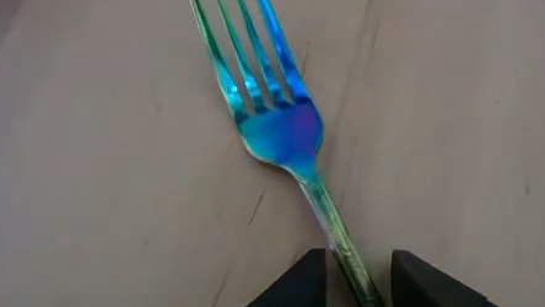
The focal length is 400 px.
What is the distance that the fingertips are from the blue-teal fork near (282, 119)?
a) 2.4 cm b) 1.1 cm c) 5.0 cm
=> c
